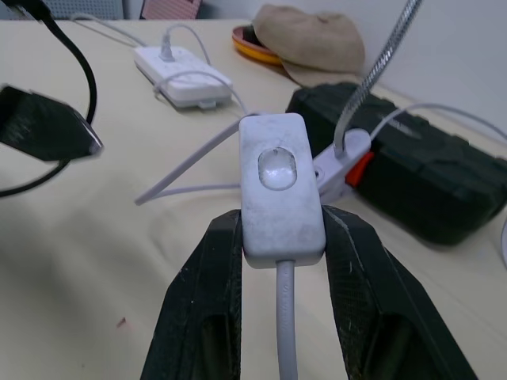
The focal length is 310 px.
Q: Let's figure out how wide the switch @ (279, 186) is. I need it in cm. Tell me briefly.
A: Measured across, the switch @ (279, 186) comes to 1.2 cm.
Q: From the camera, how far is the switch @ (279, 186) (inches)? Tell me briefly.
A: The z-distance from the camera to the switch @ (279, 186) is 3.8 in.
